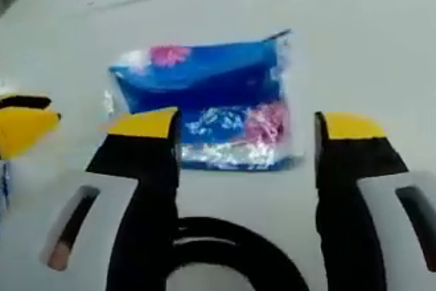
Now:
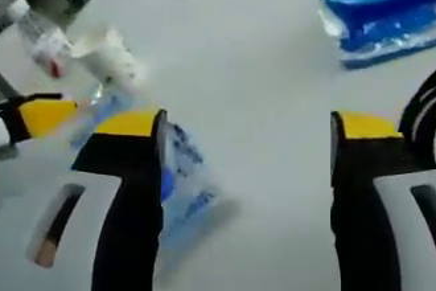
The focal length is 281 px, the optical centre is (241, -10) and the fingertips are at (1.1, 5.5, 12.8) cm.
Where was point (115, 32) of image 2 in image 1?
out of view
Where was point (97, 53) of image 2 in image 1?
out of view
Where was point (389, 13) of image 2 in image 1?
[193, 108]
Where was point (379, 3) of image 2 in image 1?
[177, 92]
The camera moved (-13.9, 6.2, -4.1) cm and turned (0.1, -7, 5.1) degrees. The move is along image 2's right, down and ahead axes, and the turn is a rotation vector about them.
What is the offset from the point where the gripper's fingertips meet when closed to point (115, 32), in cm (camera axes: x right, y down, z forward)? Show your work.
In image 1: out of view, so can't triangulate
Depth by eye ≈ 31.2 cm
Right of the camera ≈ -15.3 cm
Down from the camera ≈ 5.0 cm
From the fingertips = (right, down, depth) − fingertips = (-15.3, 5.0, 31.2) − (1.1, 5.5, 12.8) = (-16.4, -0.5, 18.4) cm
Between the fingers? no
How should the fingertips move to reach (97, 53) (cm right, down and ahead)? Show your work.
In image 1: out of view, so can't triangulate
Depth by eye ≈ 28.0 cm
Right of the camera ≈ -16.3 cm
Down from the camera ≈ 7.1 cm
From the fingertips = (right, down, depth) − fingertips = (-16.3, 7.1, 28.0) − (1.1, 5.5, 12.8) = (-17.4, 1.6, 15.2) cm
Between the fingers? no
